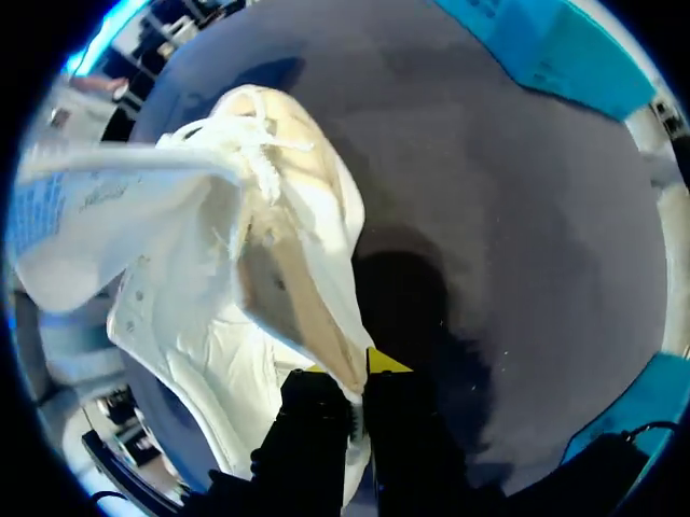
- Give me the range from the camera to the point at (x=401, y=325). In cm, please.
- 14.8 centimetres.
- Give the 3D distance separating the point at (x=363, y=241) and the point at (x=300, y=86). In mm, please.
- 174 millimetres.
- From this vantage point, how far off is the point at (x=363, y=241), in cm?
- 15.4 centimetres.
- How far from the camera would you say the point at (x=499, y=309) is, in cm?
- 13.9 centimetres.
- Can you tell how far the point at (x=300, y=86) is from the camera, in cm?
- 16.9 centimetres.
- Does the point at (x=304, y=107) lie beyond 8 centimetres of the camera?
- Yes.
